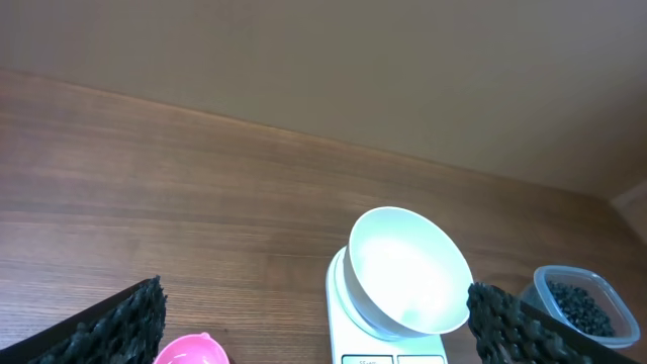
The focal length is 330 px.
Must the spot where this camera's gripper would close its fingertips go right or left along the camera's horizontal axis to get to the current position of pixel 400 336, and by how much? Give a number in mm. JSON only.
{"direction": "right", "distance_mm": 88}

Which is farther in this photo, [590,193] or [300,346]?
[590,193]

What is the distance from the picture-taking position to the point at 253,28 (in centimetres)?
49.9

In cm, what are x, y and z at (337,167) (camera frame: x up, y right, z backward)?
(3.0, 2.4, -62.0)

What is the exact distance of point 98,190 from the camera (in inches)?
16.98

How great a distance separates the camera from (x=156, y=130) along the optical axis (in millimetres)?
531

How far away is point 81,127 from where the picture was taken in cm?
48.7

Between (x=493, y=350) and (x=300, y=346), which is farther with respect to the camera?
(x=300, y=346)

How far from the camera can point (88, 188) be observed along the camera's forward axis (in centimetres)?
42.9

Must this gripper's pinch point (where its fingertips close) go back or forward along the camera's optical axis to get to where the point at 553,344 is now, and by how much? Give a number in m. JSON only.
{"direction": "back", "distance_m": 0.031}

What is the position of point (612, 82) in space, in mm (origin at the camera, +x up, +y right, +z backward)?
(192, 551, -620)

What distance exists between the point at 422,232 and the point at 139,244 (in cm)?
37.0

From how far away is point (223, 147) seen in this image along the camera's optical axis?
0.558 meters

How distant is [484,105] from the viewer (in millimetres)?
640

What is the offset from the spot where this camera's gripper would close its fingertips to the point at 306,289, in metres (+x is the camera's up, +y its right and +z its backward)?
(-0.109, -0.022, -0.342)

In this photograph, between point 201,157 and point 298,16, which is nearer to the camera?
point 298,16

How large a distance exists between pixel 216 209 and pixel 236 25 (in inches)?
10.96

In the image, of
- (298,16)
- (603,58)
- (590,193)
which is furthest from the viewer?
(590,193)

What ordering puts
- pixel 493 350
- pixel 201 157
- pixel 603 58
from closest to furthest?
1. pixel 493 350
2. pixel 201 157
3. pixel 603 58

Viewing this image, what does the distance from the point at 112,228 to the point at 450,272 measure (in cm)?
43.7

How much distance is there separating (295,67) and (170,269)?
14.37 inches

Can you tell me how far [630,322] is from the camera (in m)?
0.503

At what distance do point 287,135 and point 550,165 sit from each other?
0.638 metres

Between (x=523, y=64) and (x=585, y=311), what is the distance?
421 mm

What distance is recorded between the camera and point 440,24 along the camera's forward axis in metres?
0.515

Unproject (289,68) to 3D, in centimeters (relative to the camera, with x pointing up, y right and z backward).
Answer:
(19.3, -5.9, -55.2)

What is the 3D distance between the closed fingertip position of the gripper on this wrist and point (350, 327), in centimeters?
33.5
